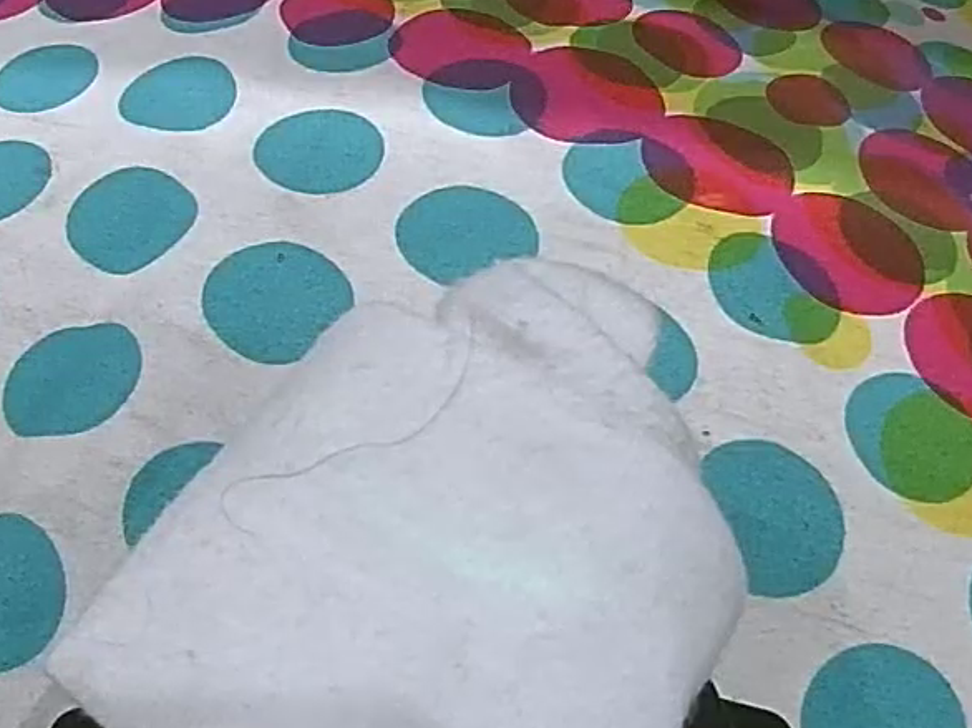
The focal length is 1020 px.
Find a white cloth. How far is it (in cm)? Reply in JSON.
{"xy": [415, 647], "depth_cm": 8.3}
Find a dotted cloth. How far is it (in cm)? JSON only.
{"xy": [65, 168], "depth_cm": 18.7}
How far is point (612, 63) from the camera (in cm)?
20.5
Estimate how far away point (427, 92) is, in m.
0.199
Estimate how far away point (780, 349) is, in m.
0.159
